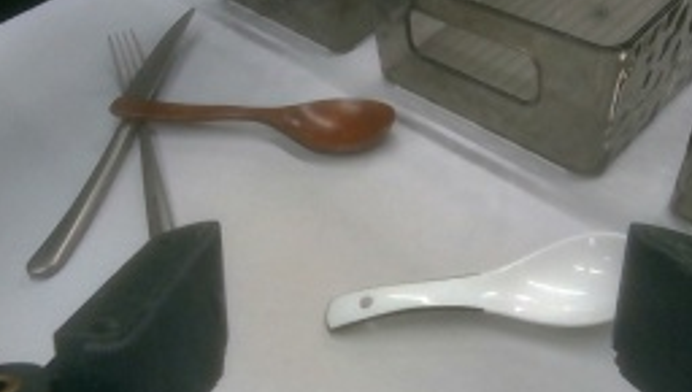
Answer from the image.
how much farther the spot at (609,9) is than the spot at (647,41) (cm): 13.0
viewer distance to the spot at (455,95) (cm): 32.1
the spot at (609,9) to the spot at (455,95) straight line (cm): 13.7
